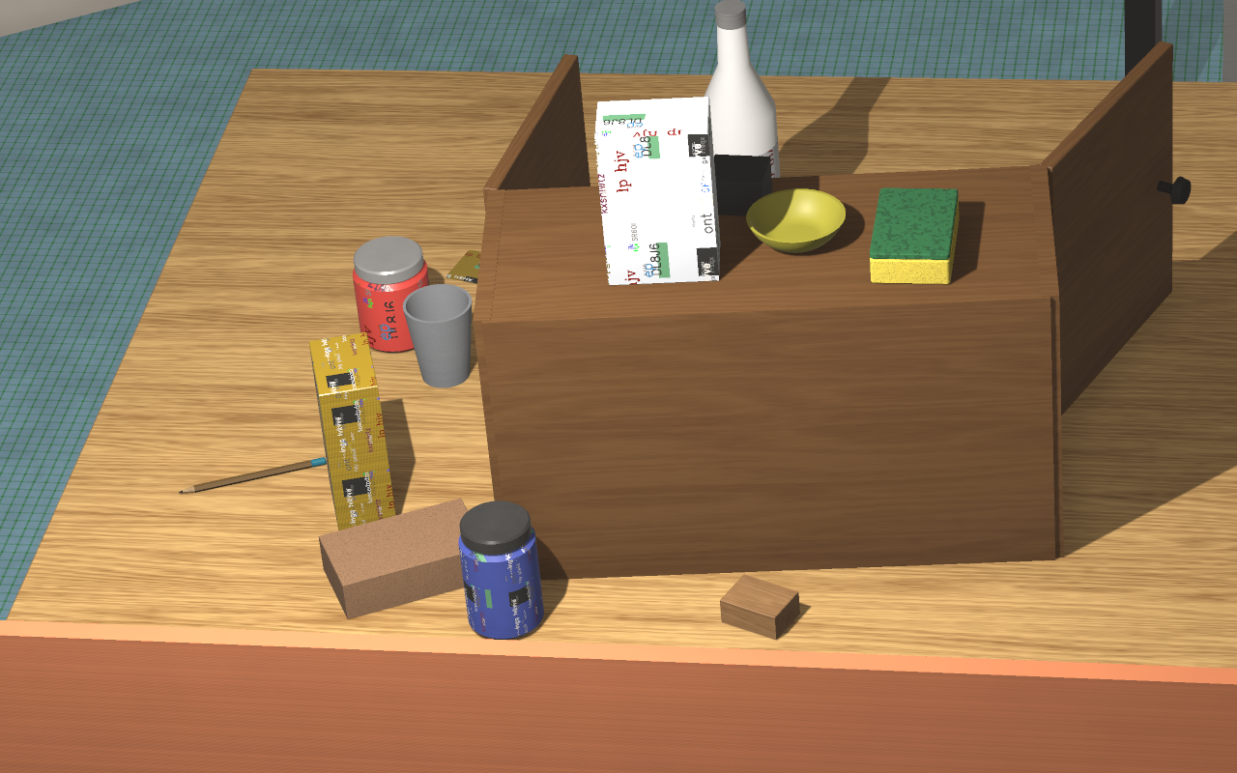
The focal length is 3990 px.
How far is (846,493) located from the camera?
11.755ft

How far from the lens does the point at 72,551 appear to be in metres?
3.745

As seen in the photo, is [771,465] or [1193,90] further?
[1193,90]

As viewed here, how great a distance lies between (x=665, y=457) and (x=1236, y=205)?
0.815m

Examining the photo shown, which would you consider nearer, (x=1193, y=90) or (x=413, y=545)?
(x=413, y=545)

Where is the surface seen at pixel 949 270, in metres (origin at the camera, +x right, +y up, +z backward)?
(0.288, 0.101, -3.475)

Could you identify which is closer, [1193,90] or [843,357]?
[843,357]

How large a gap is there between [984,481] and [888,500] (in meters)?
0.088

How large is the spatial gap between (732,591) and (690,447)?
0.135 metres

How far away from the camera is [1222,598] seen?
3.554 m

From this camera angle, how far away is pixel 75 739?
340.3 centimetres

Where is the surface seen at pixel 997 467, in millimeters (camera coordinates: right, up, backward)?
(338, -72, -3560)

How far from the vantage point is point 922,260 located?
3.472m

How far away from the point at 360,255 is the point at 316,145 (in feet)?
1.298

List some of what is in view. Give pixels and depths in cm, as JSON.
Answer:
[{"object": "pencil", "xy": [255, 475], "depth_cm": 381.1}, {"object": "jar", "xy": [501, 570], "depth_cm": 353.3}]

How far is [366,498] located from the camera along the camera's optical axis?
3.708 m

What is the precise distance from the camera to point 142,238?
19.127 feet

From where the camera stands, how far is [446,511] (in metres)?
3.683
